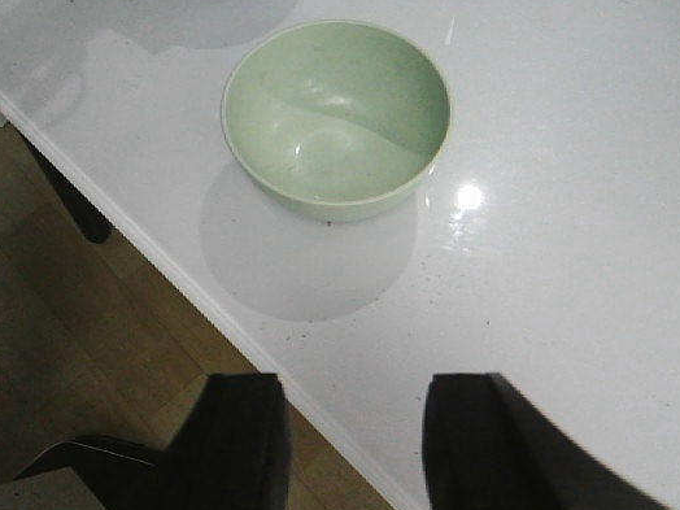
What depth does the camera see the surface at (x=232, y=339) at? (in cm) Answer: 36.9 cm.
Please compute the straight-line distance between the surface at (x=47, y=357) and the surface at (x=261, y=129). (in cm) Answer: 94.0 cm.
How far off is the surface at (x=514, y=460) from whoever took this picture? (in cm) Answer: 8.9 cm.
Report the depth value at the surface at (x=117, y=327). (in cm) Answer: 118.6 cm.
is the surface at (x=47, y=357) closer than 200 cm to the camera
Reply YES or NO. Answer: YES.
How far away from the viewer does the surface at (x=261, y=129) sit? (in cm) Answer: 39.5 cm.
What's the depth of the surface at (x=271, y=434) in this frame? (in cm) Answer: 9.6 cm.
